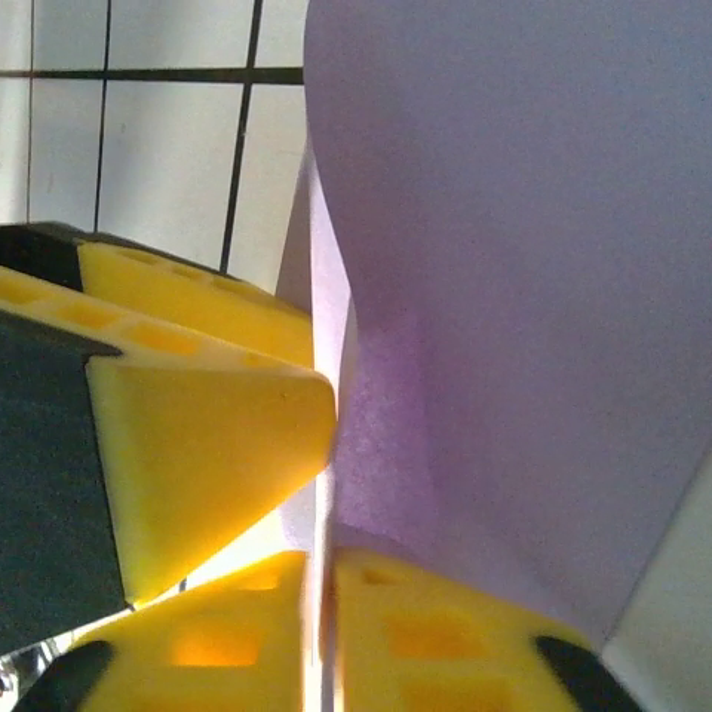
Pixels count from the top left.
(1) The tile at (168, 129) sideways from the fingers: how far? Roughly is fine.
Solution: 5 cm to the left
(2) Would the jaws have to travel up or down in the wrist-cam image to be aimed directly at the tile at (168, 129)?
Solution: up
(3) Compute the depth of the tile at (168, 129) in camera coordinates. Roughly is fine.
Solution: 18 cm
